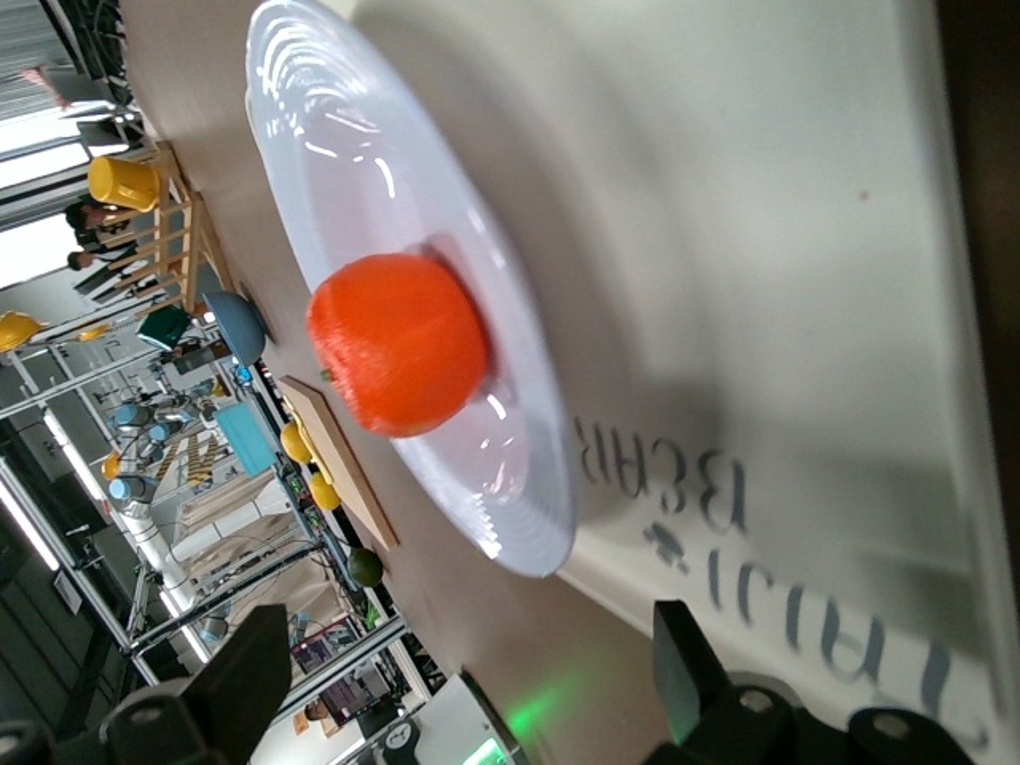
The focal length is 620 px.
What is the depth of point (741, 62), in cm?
10.8
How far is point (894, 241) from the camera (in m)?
0.100
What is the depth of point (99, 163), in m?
0.894
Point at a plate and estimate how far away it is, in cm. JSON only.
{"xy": [391, 176], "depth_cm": 24.8}
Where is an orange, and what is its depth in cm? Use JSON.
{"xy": [400, 343], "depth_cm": 21.9}
